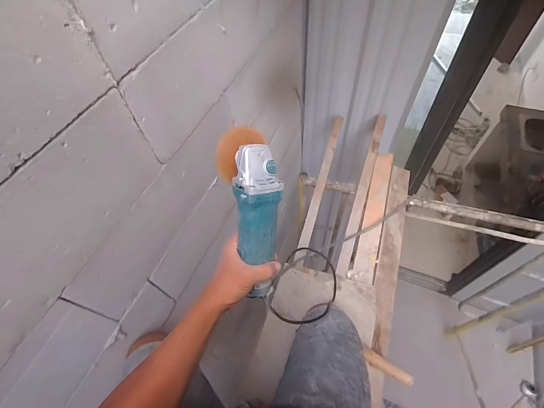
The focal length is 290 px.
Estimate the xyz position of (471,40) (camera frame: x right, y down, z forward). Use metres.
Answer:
(0.772, -0.630, 1.110)

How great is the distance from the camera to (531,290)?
144.7 cm

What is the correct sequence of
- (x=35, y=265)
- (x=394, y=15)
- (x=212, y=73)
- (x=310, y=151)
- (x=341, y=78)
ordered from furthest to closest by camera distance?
(x=310, y=151) → (x=341, y=78) → (x=394, y=15) → (x=212, y=73) → (x=35, y=265)

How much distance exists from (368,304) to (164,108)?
2.607 ft

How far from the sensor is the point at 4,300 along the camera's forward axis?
1.365ft

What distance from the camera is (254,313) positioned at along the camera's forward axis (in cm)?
175.2

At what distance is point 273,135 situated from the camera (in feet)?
4.037

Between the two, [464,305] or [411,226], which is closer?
[464,305]

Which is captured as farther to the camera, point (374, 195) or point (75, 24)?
point (374, 195)

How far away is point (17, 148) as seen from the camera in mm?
370

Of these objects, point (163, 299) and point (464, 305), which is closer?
point (163, 299)

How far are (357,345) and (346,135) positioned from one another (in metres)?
1.129

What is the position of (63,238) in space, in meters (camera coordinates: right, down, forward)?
(-0.341, 0.057, 0.469)

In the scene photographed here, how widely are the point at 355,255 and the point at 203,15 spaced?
825 mm

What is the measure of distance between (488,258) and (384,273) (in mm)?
1609

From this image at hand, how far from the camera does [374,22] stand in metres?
1.087

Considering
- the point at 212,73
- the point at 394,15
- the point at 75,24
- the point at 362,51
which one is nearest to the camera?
the point at 75,24

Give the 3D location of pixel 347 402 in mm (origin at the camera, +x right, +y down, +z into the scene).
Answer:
(149, 392, 568)

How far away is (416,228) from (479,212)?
62.50 inches

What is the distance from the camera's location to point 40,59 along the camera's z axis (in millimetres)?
361

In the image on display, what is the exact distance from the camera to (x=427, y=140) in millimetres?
1483

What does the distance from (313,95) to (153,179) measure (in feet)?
3.531

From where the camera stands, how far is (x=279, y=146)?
1.327m
